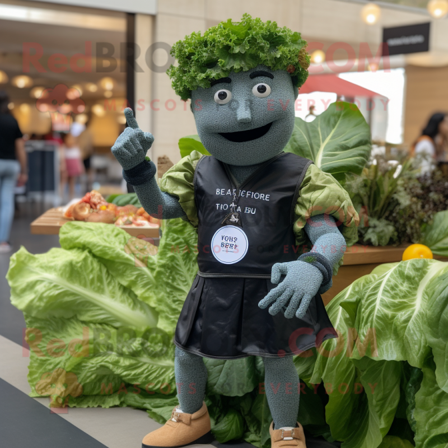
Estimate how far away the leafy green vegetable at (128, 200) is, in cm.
349.2
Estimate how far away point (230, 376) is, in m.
2.131
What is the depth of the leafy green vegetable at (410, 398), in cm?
189.9
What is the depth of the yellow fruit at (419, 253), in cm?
241.0
